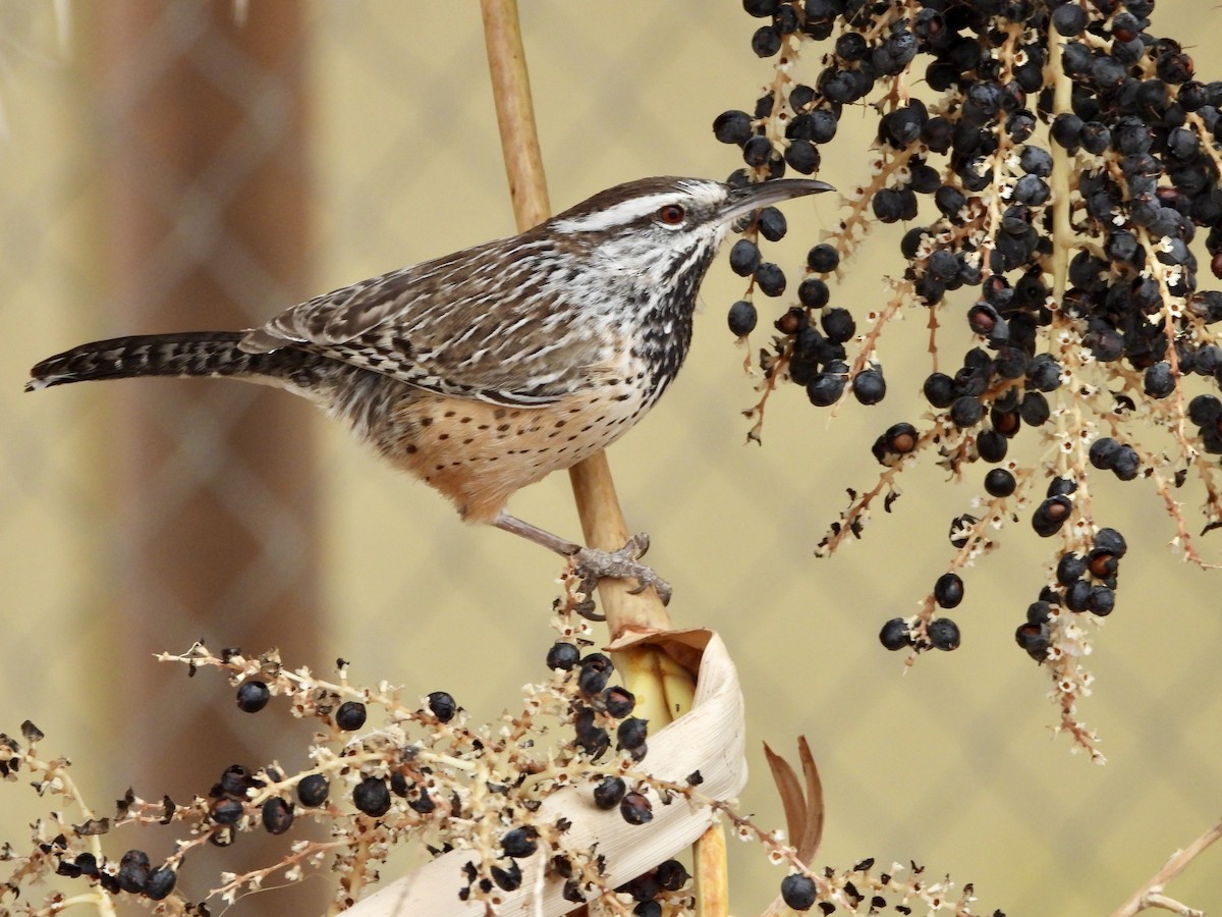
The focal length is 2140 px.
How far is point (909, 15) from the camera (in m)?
0.388
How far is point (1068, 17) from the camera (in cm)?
38.4
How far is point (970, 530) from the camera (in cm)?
39.9
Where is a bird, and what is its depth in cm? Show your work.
Position in the image: (490, 347)
Opposite edges: (32, 390), (826, 189)
Apparent span = √((826 − 32)² + (390 − 189)²) = 819 px
True span ≈ 20.8 cm
Depth = focal length × true span / apparent span = 2140 × 20.8 / 819 = 54.3 cm
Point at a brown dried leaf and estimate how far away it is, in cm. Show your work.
Position in the image: (799, 800)
Opposite edges: (798, 736), (809, 862)
Apparent span = √((809 − 798)² + (862 − 736)²) = 126 px
True span ≈ 2.4 cm
Depth = focal length × true span / apparent span = 2140 × 2.4 / 126 = 40.8 cm
